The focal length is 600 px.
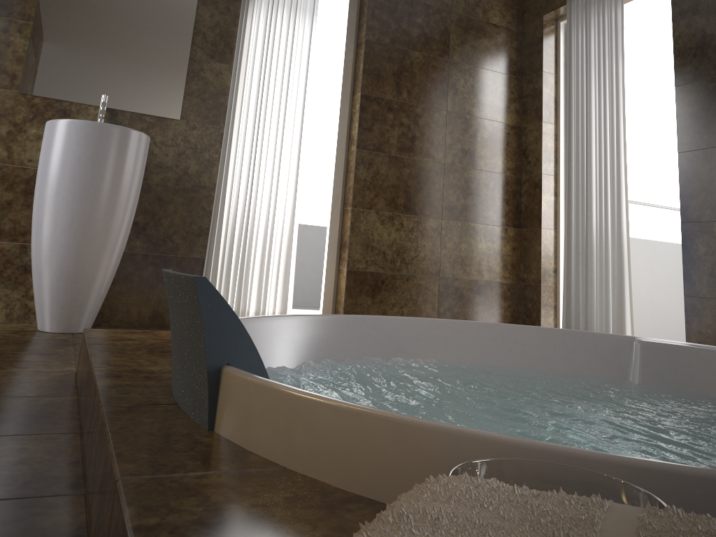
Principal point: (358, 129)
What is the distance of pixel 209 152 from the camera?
10.8 feet

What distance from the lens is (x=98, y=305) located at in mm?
2663

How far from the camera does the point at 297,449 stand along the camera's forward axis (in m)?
0.71

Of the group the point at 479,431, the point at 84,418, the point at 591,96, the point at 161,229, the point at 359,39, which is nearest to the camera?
the point at 479,431

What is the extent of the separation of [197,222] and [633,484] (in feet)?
9.41

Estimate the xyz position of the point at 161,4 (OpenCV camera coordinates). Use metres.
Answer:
(-1.07, -0.68, 3.30)

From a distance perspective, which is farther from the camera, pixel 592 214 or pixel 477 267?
pixel 477 267

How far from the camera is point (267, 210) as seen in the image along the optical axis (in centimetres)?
332

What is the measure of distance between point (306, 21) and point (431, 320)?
6.87ft

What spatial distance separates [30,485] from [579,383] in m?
1.47

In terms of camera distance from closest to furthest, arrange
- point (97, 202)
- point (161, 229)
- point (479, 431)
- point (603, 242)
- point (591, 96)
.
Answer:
1. point (479, 431)
2. point (97, 202)
3. point (161, 229)
4. point (603, 242)
5. point (591, 96)

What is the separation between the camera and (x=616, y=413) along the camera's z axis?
1.40m

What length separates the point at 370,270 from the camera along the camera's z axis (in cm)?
357

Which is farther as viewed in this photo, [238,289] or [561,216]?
[561,216]

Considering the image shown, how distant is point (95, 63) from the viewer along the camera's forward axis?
310cm

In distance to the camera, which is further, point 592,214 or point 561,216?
point 561,216

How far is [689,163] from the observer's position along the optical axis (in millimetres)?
3042

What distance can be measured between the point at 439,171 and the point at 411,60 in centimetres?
75

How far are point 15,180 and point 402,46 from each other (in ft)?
7.65

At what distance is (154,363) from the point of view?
1.33 metres

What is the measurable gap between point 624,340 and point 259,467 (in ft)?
5.70

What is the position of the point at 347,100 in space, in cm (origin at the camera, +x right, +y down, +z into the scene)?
(-6, -18, 382)

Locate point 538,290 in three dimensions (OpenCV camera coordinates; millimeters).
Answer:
(1152, 1026, 3851)
